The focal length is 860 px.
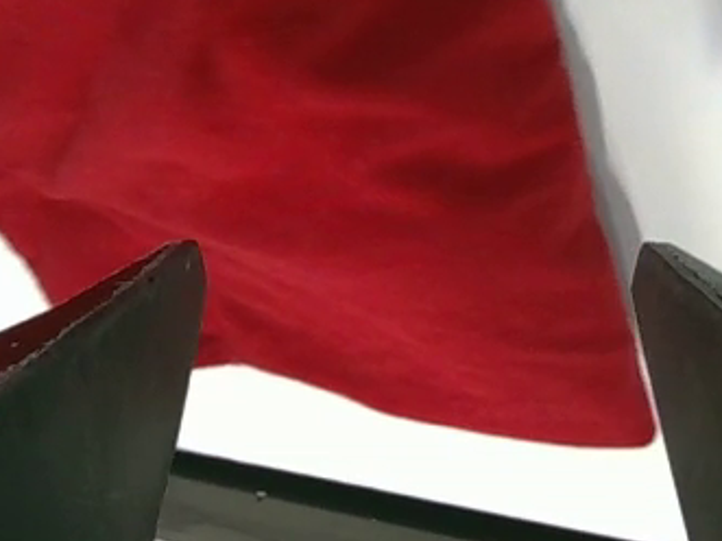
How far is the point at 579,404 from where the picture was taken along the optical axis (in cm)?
24.0

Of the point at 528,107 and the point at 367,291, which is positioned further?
the point at 367,291

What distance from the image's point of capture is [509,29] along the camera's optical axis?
0.525 feet

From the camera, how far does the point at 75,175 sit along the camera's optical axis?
247mm

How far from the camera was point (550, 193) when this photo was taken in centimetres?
19.1

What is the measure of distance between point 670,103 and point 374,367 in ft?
0.392

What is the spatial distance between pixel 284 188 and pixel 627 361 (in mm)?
100

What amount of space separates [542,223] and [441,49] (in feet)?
0.175

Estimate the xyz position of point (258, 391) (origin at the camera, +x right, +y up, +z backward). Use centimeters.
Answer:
(-4.6, -5.3, -39.7)

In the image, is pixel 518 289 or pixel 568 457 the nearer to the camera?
pixel 518 289

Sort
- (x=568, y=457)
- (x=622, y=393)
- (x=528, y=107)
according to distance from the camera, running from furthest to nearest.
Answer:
(x=568, y=457) → (x=622, y=393) → (x=528, y=107)

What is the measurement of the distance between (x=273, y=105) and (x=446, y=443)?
0.211 metres

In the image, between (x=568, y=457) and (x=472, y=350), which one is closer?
(x=472, y=350)

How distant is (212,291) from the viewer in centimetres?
27.3

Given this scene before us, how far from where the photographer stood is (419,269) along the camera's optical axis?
225mm

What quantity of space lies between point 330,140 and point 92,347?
10.2 centimetres

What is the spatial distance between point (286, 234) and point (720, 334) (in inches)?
5.36

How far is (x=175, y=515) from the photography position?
0.596 m

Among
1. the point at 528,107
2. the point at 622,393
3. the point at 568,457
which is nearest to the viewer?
the point at 528,107

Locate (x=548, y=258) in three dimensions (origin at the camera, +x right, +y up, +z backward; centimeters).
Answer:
(4.6, 0.4, -20.8)

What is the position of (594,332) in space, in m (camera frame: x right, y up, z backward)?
(0.059, -0.015, -0.215)

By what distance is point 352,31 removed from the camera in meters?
0.172

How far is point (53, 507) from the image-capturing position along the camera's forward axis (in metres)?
0.100
